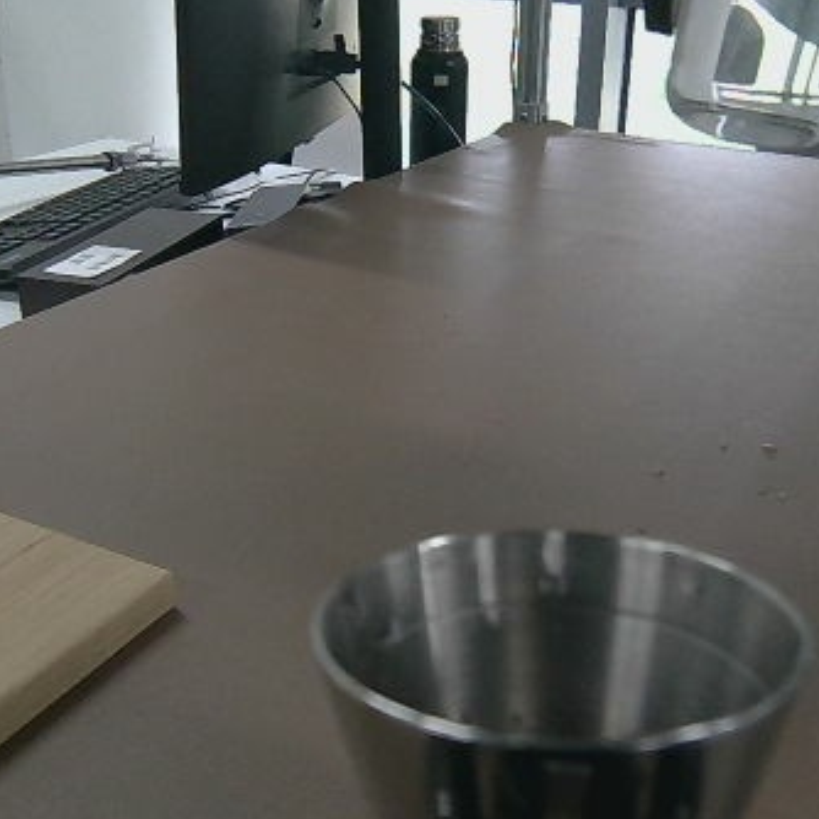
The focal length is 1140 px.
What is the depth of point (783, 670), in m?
0.108
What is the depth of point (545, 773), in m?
0.097
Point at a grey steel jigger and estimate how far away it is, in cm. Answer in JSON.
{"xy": [560, 704], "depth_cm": 13.0}
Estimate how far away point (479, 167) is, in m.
1.193
